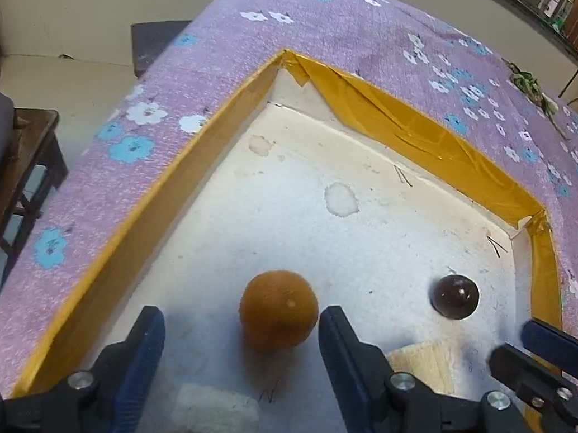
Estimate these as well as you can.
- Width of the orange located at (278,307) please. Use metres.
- 0.03m
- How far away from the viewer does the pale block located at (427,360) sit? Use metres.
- 0.12m
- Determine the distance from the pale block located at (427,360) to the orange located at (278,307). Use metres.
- 0.07m
